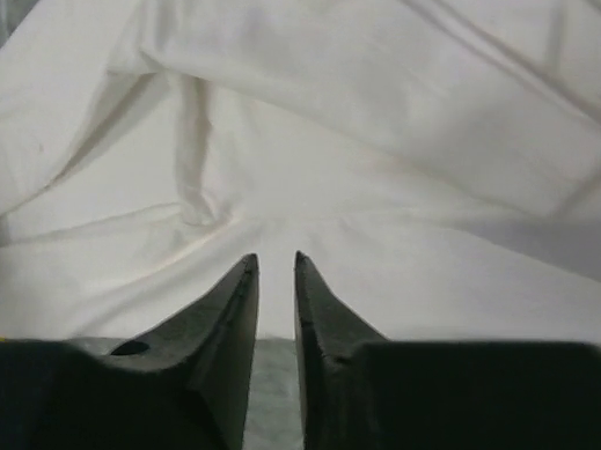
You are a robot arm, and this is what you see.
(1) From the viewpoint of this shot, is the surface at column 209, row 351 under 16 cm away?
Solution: yes
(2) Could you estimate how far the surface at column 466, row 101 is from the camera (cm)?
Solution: 17.0 cm
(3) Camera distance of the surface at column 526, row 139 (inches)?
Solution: 6.4 in
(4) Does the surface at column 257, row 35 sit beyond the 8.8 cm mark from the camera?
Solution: yes
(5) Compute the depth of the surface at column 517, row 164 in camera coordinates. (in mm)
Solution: 166 mm
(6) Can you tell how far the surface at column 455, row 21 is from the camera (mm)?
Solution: 163 mm
